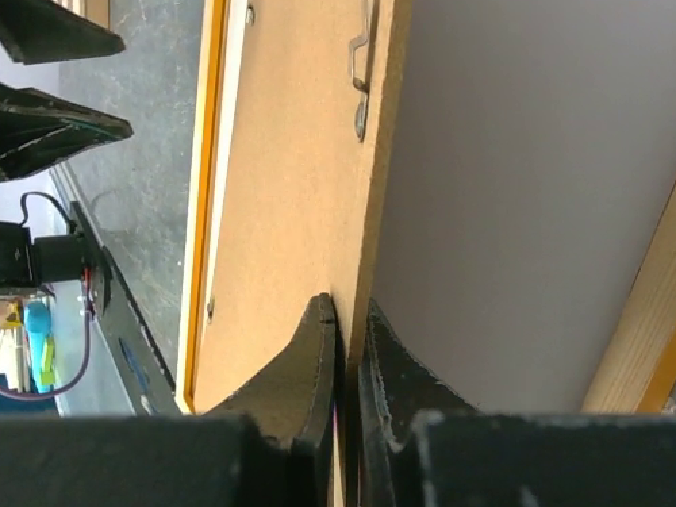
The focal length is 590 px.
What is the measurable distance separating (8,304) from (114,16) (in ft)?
2.98

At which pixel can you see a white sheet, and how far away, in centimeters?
(569, 118), 18.8 centimeters

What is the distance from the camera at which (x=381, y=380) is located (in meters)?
0.09

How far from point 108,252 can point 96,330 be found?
0.15 metres

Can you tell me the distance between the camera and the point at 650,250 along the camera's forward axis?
0.17m

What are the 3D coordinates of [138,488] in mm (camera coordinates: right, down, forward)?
(-11, 13, 32)

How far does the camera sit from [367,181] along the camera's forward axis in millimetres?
107

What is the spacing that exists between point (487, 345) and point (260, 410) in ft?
0.48

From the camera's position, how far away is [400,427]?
7.1 cm

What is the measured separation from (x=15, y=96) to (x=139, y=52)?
0.815 feet

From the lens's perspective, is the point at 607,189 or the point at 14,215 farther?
the point at 14,215

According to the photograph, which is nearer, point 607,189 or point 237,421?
point 237,421

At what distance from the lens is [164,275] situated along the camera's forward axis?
0.56 metres

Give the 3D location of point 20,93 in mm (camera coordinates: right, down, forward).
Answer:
(-179, -90, 331)

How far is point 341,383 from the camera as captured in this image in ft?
0.30

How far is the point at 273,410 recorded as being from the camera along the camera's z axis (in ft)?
0.26

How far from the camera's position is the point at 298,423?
0.07 meters

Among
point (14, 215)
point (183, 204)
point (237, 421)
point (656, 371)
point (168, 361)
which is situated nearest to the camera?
point (237, 421)
